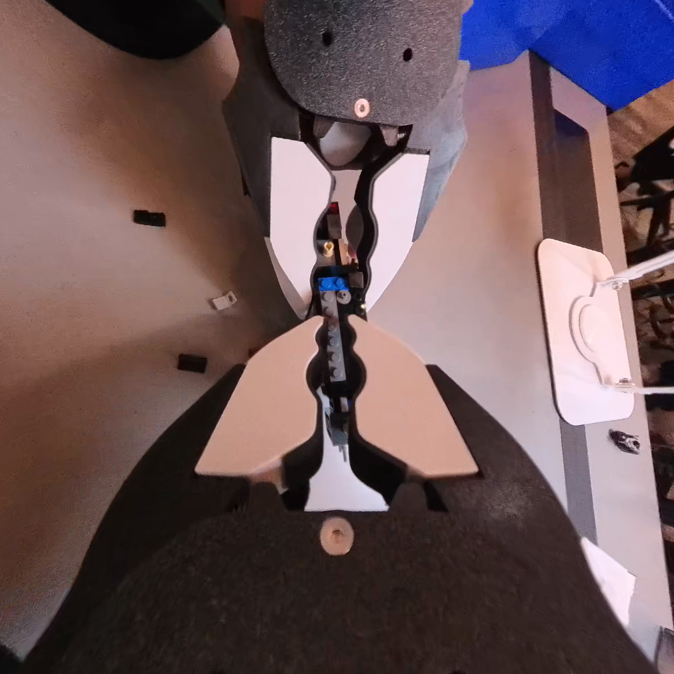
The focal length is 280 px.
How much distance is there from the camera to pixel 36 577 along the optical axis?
0.143 metres

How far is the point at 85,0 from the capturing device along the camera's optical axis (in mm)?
179

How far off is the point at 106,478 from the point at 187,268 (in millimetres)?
133

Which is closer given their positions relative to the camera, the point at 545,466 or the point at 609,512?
the point at 545,466

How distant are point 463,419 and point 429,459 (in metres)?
0.017

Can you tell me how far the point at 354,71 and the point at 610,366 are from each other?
45.5 centimetres

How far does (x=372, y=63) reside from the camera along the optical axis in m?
0.104

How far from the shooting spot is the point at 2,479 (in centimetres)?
14.3

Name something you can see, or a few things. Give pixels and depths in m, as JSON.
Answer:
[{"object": "grey studded strip", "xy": [335, 350], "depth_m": 0.147}]

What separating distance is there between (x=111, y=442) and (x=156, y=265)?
0.361ft

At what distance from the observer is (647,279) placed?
202.1 cm

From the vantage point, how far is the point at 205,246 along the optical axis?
198 millimetres

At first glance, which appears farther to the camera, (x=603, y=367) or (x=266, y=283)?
(x=603, y=367)

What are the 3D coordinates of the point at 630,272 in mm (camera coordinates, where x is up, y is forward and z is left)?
(79, 347, -360)

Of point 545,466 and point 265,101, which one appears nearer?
point 265,101

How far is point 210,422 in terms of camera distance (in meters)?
0.075

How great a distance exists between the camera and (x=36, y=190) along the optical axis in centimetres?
16.5

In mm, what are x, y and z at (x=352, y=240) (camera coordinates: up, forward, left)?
(63, 184, -10)
